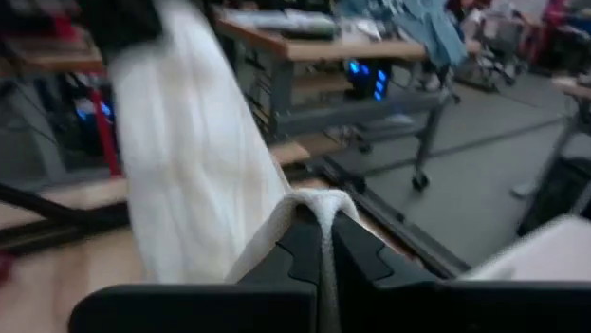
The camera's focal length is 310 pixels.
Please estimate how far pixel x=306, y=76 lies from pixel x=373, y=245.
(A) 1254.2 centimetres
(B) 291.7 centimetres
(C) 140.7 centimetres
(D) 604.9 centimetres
(C)
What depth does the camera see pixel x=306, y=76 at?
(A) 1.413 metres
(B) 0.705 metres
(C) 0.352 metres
(A)
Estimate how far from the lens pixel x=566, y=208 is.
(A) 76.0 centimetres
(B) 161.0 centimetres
(B)
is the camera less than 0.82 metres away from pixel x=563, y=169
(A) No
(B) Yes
(A)
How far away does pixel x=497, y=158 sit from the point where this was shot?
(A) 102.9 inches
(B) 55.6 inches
(A)
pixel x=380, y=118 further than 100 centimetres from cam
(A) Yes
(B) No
(A)
